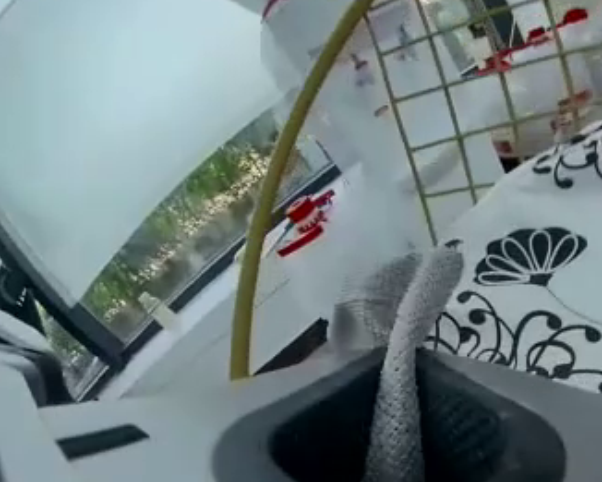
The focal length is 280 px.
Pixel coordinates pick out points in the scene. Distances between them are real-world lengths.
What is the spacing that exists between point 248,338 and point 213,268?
1087 millimetres

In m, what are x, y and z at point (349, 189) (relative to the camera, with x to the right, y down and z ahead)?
(0.117, -0.127, 0.679)

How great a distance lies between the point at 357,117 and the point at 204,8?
3.133ft

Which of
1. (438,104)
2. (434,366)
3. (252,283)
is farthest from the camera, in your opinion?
(438,104)

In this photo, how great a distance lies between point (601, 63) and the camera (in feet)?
1.683

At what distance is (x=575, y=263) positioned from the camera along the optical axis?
0.103 m

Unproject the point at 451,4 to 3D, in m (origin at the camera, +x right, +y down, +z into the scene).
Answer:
(0.691, -1.264, 1.023)

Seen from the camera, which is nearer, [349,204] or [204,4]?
[349,204]

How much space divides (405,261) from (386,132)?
0.473 metres

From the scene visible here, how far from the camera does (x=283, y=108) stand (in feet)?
3.687

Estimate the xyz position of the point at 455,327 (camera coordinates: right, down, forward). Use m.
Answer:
(0.093, 0.057, 0.154)

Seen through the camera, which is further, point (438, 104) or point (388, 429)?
point (438, 104)

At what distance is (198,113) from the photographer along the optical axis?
1086mm

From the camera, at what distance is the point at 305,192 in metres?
1.179

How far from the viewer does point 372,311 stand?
0.119 meters

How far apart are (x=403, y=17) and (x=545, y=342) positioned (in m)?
0.590

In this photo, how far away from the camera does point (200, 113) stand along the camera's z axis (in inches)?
42.81

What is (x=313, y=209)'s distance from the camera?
61.2cm

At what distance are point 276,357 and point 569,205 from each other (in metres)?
1.084

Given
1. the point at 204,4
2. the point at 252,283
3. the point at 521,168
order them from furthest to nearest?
the point at 204,4 > the point at 252,283 > the point at 521,168

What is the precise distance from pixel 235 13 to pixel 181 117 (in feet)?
1.500

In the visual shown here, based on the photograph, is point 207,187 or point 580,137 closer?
point 580,137

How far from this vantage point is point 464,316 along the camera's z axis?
14.9 centimetres
